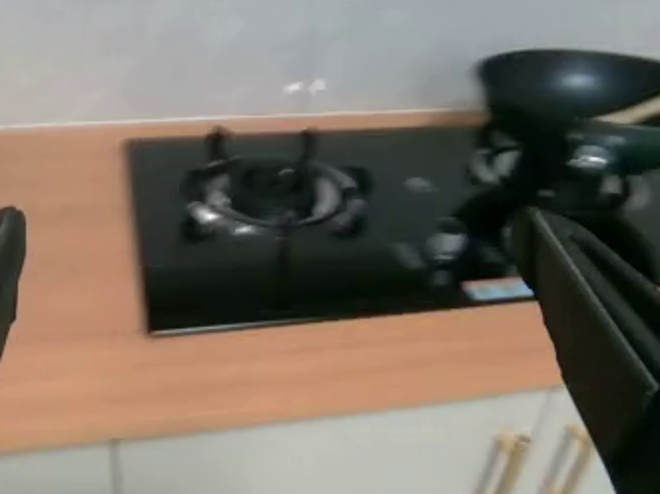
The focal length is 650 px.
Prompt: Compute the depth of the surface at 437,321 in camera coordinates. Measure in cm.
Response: 64.5 cm

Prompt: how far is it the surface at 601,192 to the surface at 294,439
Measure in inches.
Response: 19.6 in

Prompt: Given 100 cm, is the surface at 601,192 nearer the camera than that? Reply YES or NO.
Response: YES

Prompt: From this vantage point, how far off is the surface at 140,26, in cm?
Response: 88.4 cm

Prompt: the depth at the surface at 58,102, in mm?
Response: 908 mm

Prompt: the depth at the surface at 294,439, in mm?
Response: 559 mm

